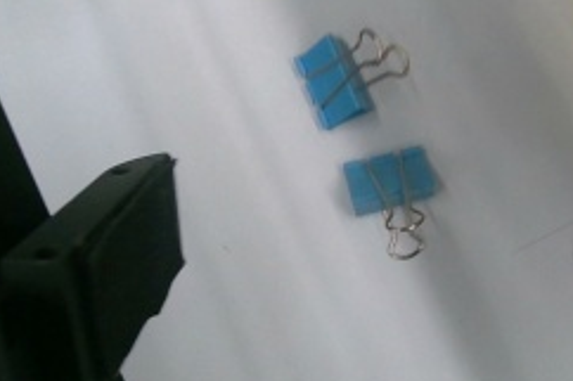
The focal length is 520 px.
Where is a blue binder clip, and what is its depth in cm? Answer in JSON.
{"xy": [325, 65], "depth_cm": 26.0}
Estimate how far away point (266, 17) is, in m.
0.279
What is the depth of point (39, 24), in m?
0.281
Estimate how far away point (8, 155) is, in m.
0.353
